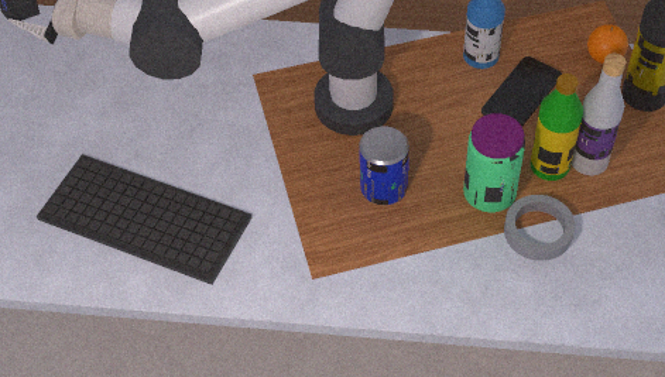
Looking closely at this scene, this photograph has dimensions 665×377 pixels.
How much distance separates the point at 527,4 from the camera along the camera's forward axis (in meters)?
2.198

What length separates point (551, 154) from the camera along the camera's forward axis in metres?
1.592

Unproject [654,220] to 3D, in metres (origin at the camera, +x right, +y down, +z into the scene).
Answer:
(0.492, 0.050, 1.594)

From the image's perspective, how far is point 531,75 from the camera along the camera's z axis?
5.788 feet

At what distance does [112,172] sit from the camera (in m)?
1.667

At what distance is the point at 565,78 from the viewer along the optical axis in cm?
150.7

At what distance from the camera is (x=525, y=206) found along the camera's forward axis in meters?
1.594

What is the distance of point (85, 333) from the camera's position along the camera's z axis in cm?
238.8

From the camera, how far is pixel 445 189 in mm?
1642

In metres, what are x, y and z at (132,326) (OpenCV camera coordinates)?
(-0.450, 0.311, 2.393)

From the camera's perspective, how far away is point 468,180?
1.583 meters

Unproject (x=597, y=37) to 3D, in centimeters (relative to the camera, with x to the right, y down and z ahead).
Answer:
(44.3, -25.2, 174.6)
